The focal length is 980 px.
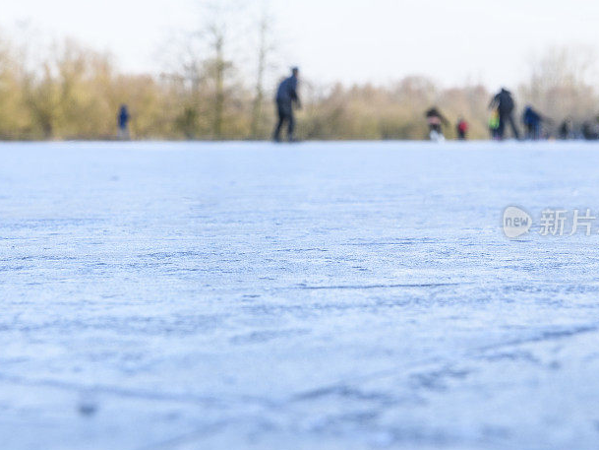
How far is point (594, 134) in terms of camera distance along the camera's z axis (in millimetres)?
47436

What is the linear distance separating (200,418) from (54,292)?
63.4 inches

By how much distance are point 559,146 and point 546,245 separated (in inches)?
884

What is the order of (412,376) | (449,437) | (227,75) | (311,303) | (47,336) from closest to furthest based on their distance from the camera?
(449,437) → (412,376) → (47,336) → (311,303) → (227,75)

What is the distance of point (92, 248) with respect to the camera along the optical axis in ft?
14.6

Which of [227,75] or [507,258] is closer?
[507,258]

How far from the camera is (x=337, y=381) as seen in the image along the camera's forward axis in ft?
6.71

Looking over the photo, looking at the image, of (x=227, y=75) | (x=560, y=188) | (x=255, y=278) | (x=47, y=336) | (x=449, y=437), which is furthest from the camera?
(x=227, y=75)

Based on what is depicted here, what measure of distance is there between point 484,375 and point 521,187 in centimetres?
715

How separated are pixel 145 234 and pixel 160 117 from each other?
46707 millimetres

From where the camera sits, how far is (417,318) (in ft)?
9.05

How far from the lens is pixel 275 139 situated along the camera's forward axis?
2854cm

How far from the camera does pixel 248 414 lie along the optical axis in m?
1.81

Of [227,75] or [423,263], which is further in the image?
[227,75]

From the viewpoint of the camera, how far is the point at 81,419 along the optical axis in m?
1.80

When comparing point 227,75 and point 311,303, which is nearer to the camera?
point 311,303

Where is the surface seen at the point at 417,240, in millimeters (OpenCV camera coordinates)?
(577, 77, 4763)

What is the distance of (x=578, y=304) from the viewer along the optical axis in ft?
9.74

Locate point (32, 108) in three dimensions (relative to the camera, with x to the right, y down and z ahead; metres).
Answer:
(-14.68, -6.40, 54.30)

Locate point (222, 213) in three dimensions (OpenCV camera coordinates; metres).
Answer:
(-0.49, -0.08, 6.32)

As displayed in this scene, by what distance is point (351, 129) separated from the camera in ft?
186

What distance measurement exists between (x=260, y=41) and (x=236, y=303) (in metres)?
48.9

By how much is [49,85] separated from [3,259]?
173 ft
